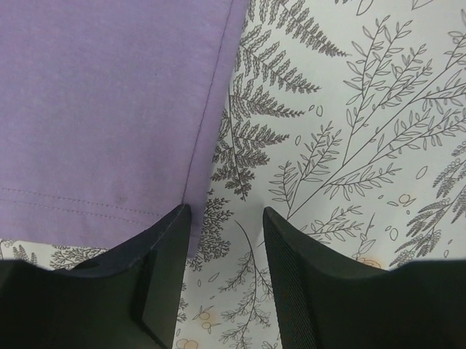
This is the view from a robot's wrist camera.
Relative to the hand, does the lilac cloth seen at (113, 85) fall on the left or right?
left
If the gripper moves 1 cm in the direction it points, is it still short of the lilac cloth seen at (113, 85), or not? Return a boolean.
true
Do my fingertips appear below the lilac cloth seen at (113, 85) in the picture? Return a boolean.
true
